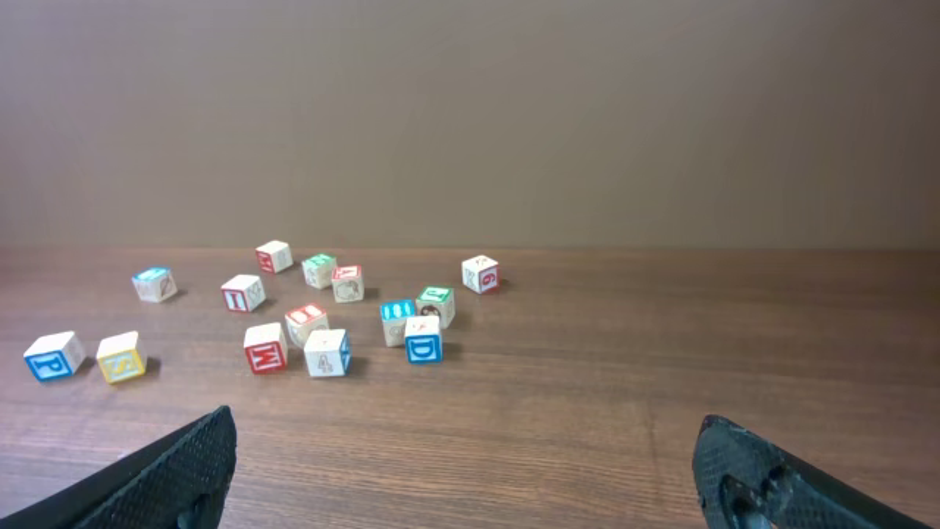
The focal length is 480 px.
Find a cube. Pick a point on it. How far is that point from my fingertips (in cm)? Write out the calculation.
Where the fingertips would meet: at (464, 437), depth ~ 9.5 cm
Cube: at (53, 357), depth ~ 42.7 cm
Ahead = object depth - fingertip depth = 42.7 - 9.5 = 33.2 cm
Right of the fingertips ~ -37.3 cm
Down from the fingertips ~ 5.1 cm
Total distance = sqrt(ahead**2 + right**2 + down**2) = sqrt(33.2**2 + (-37.3)**2 + 5.1**2) = 50.2 cm
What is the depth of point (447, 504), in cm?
29.2
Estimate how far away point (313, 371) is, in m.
0.412
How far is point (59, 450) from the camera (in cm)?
35.3
